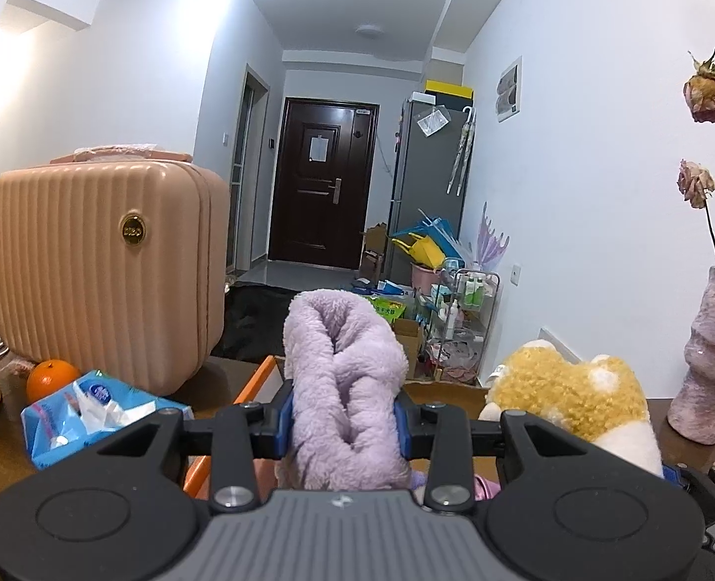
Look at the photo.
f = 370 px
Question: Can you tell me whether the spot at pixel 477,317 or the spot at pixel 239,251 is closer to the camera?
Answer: spot at pixel 477,317

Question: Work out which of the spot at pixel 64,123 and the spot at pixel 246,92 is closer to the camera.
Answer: spot at pixel 64,123

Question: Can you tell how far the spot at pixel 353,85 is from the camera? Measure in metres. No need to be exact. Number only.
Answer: 4.2

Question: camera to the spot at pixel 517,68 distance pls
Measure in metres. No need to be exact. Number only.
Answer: 1.7

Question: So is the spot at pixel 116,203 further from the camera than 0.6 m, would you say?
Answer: No.

